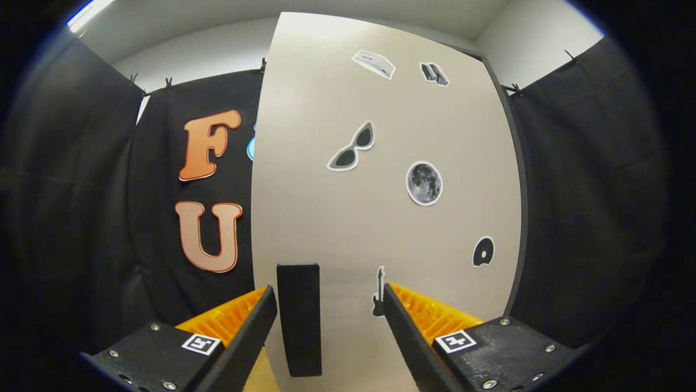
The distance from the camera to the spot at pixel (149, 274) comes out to twenty-four inches.
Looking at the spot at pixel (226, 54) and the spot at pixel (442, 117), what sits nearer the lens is the spot at pixel (442, 117).
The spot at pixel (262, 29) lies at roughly forty-four inches from the camera.
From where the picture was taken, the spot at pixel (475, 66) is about ten inches away.
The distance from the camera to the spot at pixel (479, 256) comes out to nine inches.
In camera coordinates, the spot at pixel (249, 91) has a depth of thirty inches.
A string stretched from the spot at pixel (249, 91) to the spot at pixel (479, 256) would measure thirty-seven inches.
